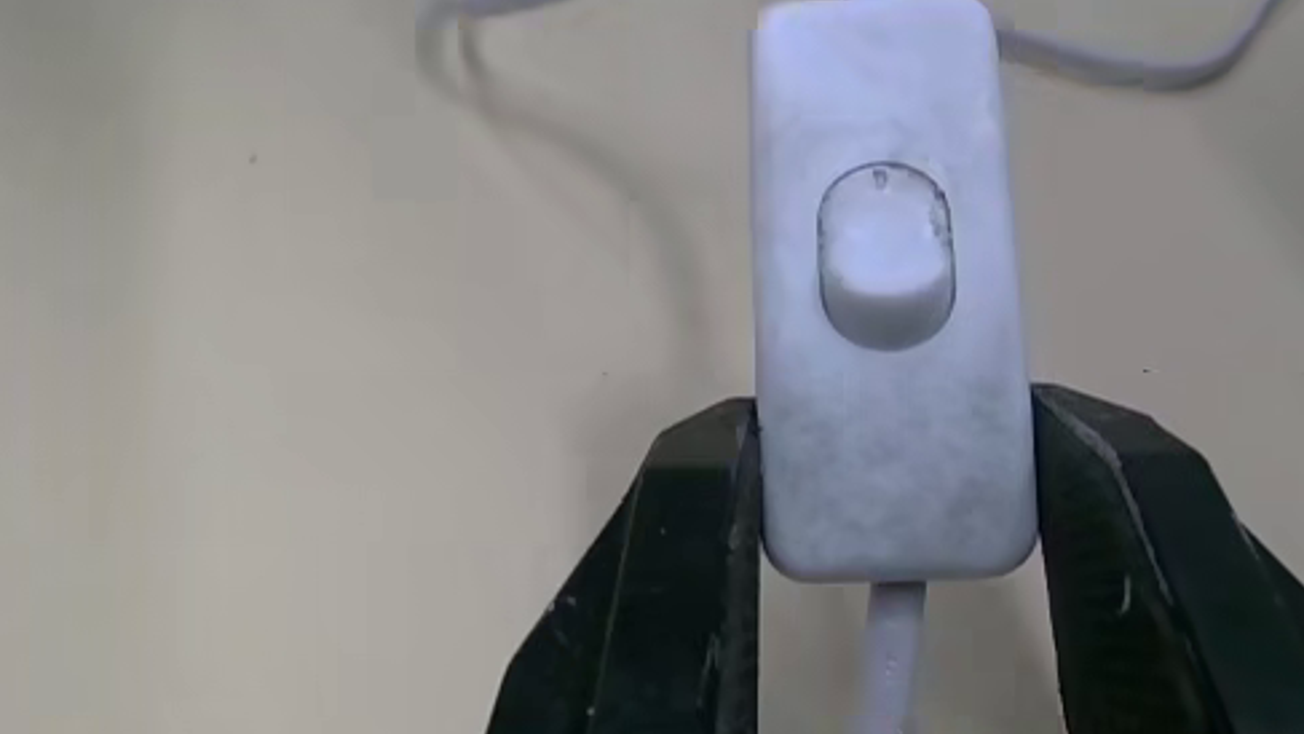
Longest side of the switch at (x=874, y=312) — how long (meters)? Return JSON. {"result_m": 0.017}
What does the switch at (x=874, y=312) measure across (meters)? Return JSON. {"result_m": 0.012}
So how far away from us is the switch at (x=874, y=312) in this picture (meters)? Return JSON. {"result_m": 0.091}
